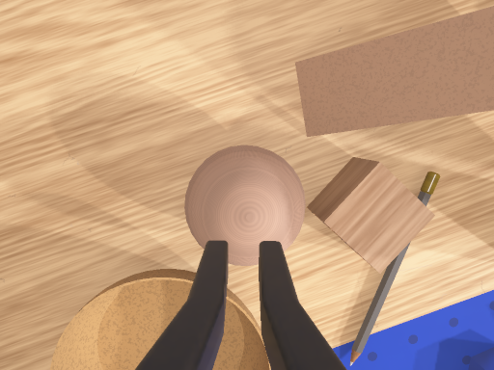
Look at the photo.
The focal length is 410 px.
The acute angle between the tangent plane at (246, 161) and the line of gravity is 39°.
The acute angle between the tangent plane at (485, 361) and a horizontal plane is 90°.
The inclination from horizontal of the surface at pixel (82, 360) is 67°.
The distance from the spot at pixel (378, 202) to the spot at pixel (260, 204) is 7 centimeters.
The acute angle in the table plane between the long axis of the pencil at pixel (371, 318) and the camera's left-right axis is 69°.
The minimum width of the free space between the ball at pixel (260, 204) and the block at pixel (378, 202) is 1 centimeter.
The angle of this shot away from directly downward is 8°.
